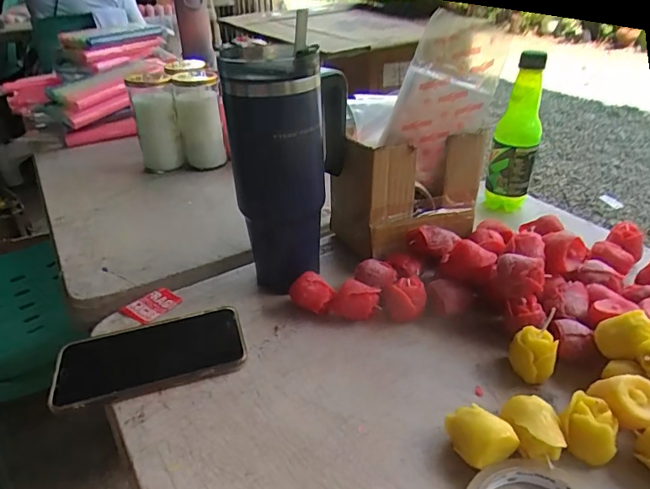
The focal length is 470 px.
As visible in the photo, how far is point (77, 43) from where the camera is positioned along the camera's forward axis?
3.075 ft

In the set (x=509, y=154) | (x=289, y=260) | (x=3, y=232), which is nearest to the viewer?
(x=289, y=260)

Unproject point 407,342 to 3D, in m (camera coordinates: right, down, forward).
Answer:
(0.075, 0.089, 0.431)

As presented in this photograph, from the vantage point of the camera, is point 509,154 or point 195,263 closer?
point 195,263

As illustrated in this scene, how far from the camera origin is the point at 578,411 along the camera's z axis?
1.061ft

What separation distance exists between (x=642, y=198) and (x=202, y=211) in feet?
7.427

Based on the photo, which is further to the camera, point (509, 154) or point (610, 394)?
point (509, 154)

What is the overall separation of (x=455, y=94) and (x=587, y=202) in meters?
2.058

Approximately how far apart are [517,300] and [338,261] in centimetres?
20.8

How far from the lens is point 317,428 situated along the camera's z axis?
358 mm

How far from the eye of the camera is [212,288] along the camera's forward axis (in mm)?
511

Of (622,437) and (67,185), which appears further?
(67,185)

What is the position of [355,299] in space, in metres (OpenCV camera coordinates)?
(0.029, 0.052, 0.447)

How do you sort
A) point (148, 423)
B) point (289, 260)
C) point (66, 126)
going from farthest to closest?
point (66, 126), point (289, 260), point (148, 423)

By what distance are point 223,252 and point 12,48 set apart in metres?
2.285

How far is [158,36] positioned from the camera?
105.3cm

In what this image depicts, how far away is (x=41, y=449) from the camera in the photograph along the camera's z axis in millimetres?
1200

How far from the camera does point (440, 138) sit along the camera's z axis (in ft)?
1.708

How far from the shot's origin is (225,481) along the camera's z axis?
0.323 meters

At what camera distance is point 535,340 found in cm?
38.0

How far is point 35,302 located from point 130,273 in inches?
21.92

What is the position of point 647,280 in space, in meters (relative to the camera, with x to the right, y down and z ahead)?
(0.319, 0.035, 0.467)

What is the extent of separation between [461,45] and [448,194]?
0.158m
